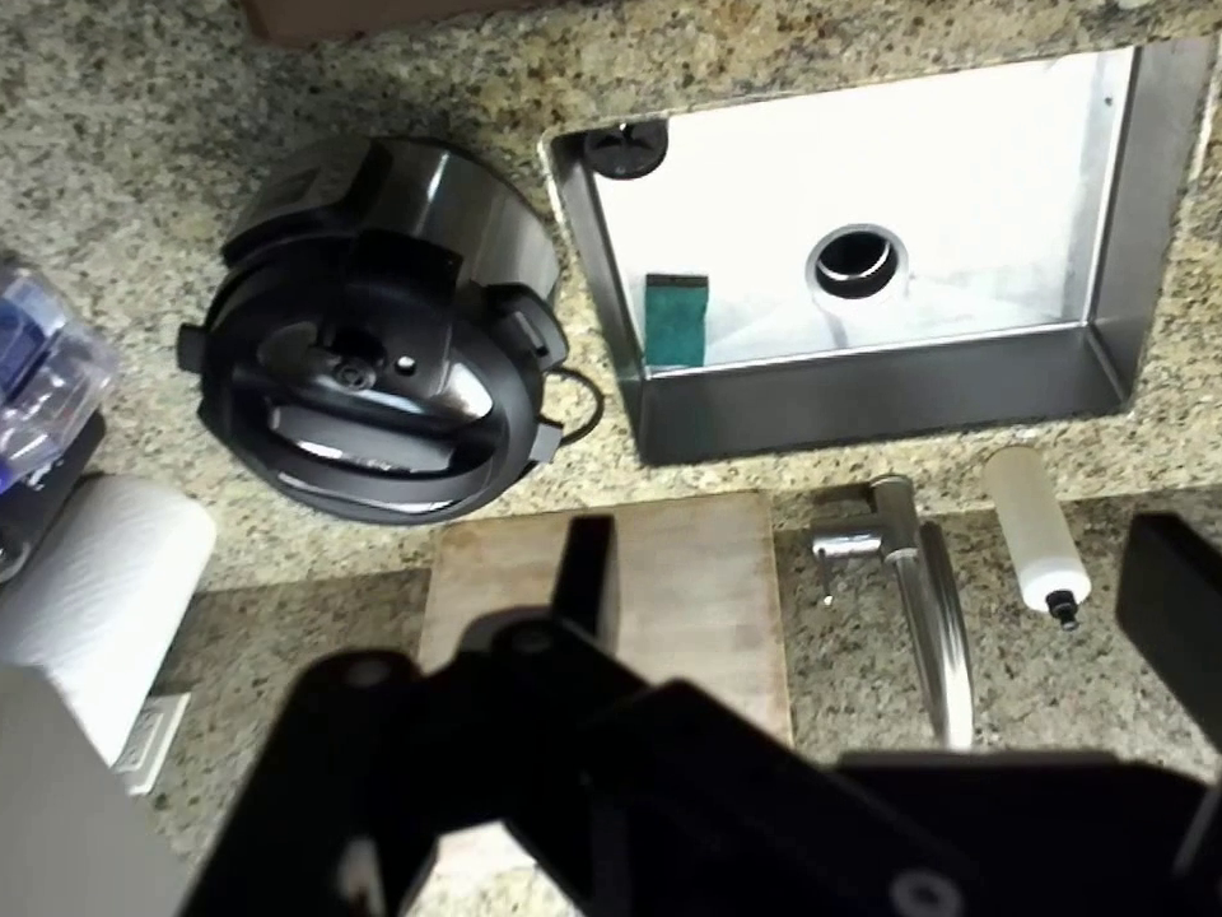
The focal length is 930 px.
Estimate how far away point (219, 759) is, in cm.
98.4
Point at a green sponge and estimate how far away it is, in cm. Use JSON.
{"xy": [677, 319], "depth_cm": 96.9}
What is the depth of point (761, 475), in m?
1.001
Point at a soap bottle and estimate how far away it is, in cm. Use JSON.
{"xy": [1032, 530], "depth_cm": 94.4}
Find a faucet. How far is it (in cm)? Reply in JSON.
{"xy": [937, 623], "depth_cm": 85.2}
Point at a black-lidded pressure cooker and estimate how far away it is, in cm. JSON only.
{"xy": [376, 344], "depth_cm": 57.7}
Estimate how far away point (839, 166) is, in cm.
85.3
